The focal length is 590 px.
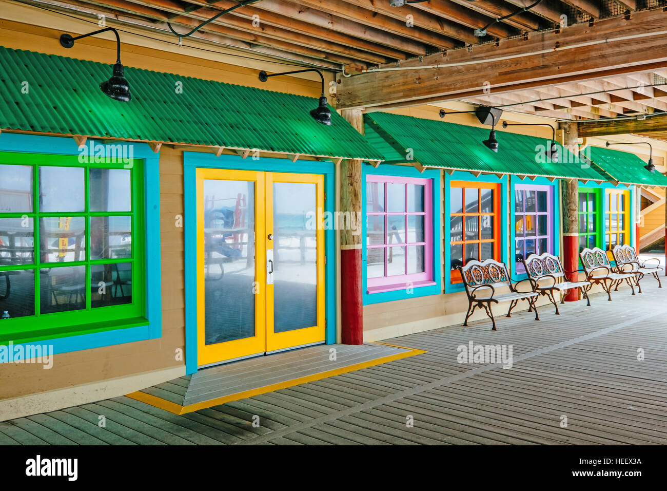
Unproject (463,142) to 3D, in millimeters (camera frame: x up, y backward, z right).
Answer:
(1489, -8516, 1875)

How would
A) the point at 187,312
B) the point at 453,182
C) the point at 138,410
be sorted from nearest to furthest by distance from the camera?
the point at 138,410
the point at 187,312
the point at 453,182

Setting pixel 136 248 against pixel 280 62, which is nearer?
pixel 136 248

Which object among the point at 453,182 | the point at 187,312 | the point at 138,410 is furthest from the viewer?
the point at 453,182

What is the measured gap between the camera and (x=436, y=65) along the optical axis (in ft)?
19.4

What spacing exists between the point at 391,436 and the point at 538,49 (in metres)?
3.61

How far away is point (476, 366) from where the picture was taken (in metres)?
6.12

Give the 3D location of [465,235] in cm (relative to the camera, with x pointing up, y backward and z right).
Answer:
(15, -903, 203)

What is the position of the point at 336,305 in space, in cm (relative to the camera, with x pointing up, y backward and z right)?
(-72, -710, 3)

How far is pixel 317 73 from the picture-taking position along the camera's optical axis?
6.94 meters

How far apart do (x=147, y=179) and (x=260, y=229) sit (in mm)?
1402

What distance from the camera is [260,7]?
484 cm

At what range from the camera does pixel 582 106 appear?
31.9 ft

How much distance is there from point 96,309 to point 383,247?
3785 mm

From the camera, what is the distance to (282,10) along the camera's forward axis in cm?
496

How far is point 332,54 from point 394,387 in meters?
3.60

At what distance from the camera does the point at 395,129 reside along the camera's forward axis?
746 centimetres

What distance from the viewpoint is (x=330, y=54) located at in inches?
253

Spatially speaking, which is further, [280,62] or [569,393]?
[280,62]

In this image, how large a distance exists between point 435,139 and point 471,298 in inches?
89.8

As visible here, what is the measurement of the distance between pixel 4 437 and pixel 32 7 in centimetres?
331

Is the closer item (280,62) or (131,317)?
(131,317)

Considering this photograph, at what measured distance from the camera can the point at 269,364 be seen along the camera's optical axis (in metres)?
6.07
